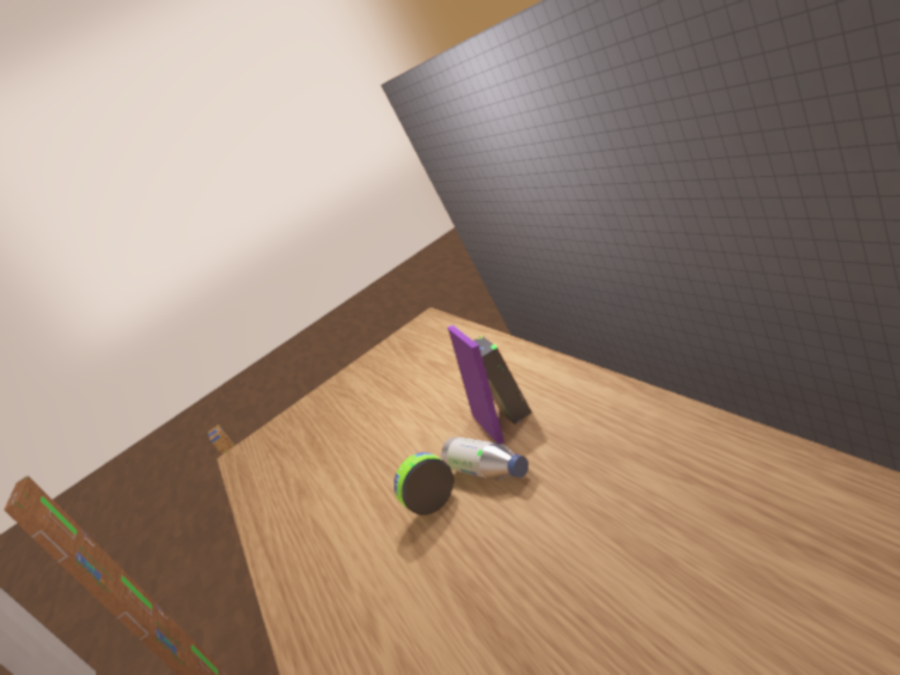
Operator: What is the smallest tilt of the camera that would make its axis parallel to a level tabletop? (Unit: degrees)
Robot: 23
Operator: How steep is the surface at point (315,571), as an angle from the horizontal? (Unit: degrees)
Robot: 0
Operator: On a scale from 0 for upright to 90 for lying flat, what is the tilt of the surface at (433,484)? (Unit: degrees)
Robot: 0
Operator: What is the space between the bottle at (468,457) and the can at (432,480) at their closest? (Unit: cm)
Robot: 1.0
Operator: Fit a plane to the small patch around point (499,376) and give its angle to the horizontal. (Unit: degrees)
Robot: 90
